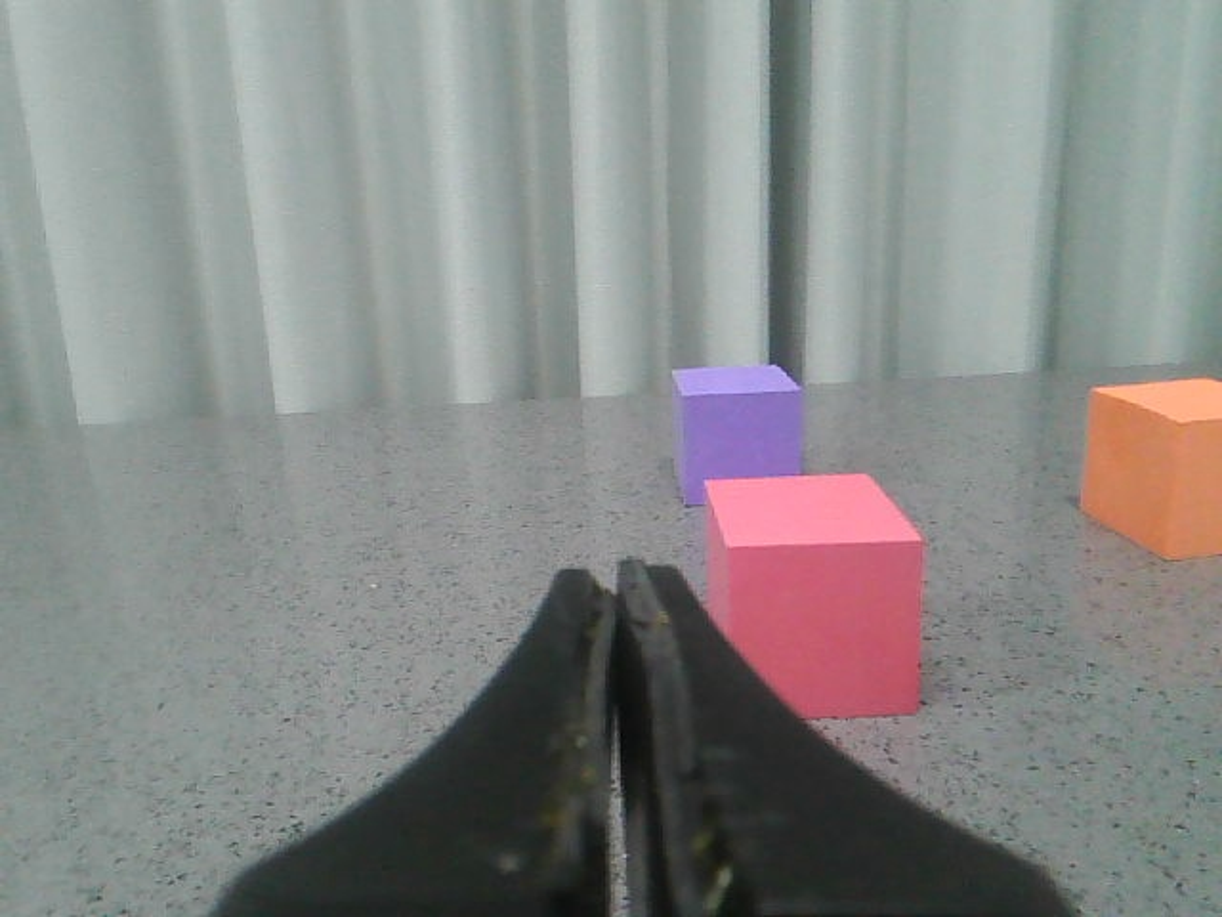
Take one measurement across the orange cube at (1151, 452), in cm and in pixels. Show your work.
Physical size ≈ 7.4 cm
Opposite edges: (1151, 384), (1151, 549)
Size in the image = 549 − 384 = 165 px
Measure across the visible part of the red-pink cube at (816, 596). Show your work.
Physical size ≈ 8.1 cm
Opposite edges: (814, 477), (819, 716)
Size in the image = √((819 − 814)² + (716 − 477)²) = 239 px
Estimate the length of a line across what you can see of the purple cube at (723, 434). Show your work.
Physical size ≈ 6.4 cm
Opposite edges: (674, 436), (800, 433)
Size in the image = √((800 − 674)² + (436 − 433)²) = 126 px
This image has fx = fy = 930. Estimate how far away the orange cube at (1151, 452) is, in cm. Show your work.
Depth = focal length × physical size / size in the image = 930 × 7.4 / 165 = 41.7 cm
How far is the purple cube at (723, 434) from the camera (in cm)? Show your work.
Depth = focal length × physical size / size in the image = 930 × 6.4 / 126 = 47.2 cm
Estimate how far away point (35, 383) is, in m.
0.724
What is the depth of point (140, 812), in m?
0.273
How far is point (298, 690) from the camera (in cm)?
33.3
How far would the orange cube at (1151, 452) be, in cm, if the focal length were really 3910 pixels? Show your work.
Depth = focal length × physical size / size in the image = 3910 × 7.4 / 165 = 175.4 cm
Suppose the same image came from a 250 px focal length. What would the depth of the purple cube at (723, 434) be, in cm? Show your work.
Depth = focal length × physical size / size in the image = 250 × 6.4 / 126 = 12.7 cm
